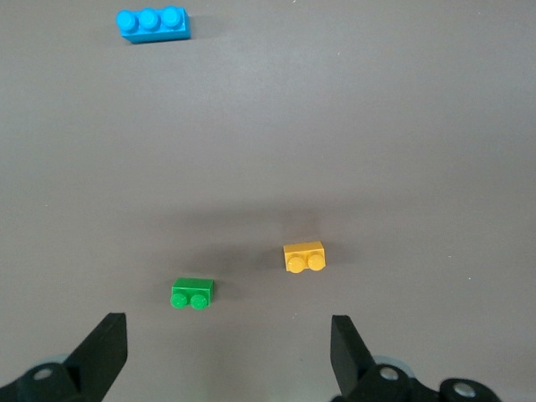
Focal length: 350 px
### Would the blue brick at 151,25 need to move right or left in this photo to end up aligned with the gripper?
right

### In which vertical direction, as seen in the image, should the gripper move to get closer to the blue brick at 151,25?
up

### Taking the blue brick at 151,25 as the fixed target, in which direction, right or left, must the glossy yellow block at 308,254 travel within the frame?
left

